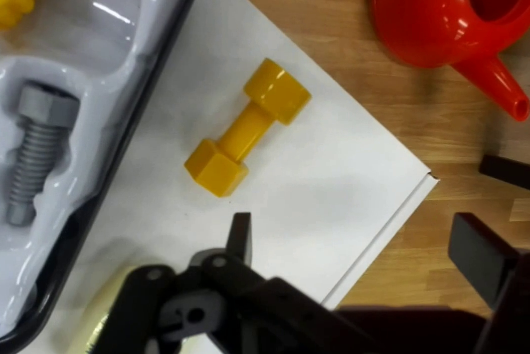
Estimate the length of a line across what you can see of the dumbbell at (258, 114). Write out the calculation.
Real span ≈ 6.6 cm
Endpoints: (202, 186), (290, 75)
Apparent span = √((290 − 202)² + (186 − 75)²) = 142 px
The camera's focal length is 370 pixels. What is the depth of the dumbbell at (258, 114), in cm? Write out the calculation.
Depth = focal length × real span ÷ apparent span = 370 × 6.6 ÷ 142 = 17.2 cm
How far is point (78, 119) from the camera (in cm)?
12.7
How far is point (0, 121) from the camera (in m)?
0.12
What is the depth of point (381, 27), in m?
0.29
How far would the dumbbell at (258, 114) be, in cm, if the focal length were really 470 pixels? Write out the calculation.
Depth = focal length × real span ÷ apparent span = 470 × 6.6 ÷ 142 = 21.8 cm
